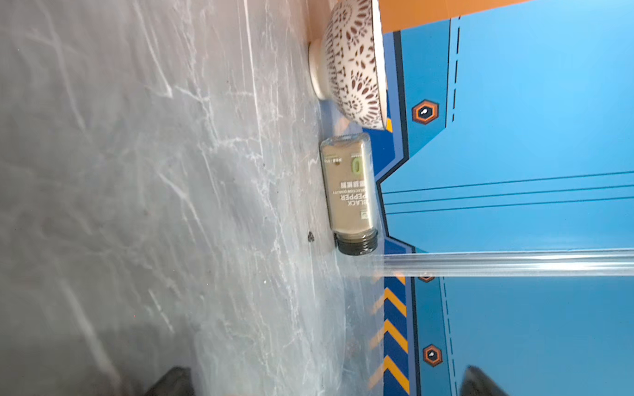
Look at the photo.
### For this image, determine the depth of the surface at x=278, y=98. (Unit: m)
about 0.205 meters

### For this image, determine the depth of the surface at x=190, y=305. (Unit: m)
about 0.115 meters

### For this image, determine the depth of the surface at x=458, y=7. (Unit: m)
about 0.400 meters

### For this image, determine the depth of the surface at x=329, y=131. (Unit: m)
about 0.324 meters

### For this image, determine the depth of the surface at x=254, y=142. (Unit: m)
about 0.171 meters

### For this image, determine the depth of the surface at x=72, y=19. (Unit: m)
about 0.083 meters

